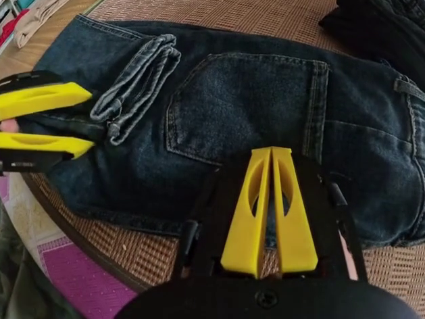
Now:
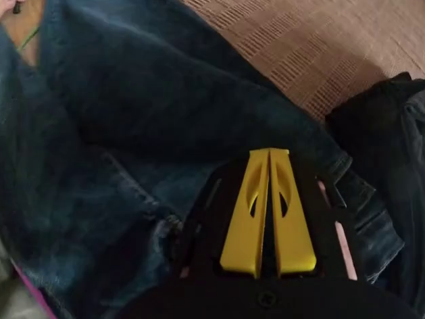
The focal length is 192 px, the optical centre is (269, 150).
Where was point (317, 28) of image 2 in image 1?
out of view
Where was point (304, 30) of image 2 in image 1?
out of view
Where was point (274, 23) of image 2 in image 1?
out of view
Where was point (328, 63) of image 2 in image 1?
[304, 4]
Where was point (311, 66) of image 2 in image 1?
[293, 7]
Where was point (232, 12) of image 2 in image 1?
out of view
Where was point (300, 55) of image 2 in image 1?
[281, 3]
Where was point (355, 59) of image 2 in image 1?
out of view
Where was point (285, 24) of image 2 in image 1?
out of view
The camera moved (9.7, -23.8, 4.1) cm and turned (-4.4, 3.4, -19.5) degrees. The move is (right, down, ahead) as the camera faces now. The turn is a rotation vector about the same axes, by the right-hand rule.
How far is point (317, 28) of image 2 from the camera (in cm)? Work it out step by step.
Same point in image 1: out of view, so can't triangulate
Estimated depth ≈ 49.0 cm
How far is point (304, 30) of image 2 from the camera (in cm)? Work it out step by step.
Same point in image 1: out of view, so can't triangulate
Estimated depth ≈ 46.9 cm
